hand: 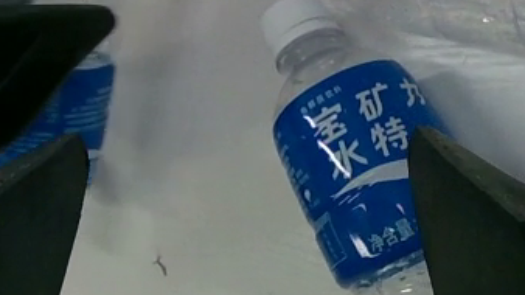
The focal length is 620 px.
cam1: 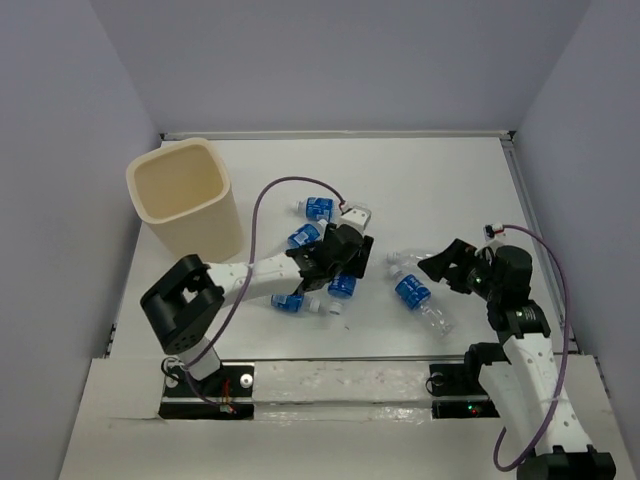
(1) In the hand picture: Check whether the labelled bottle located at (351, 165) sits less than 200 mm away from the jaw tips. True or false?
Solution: true
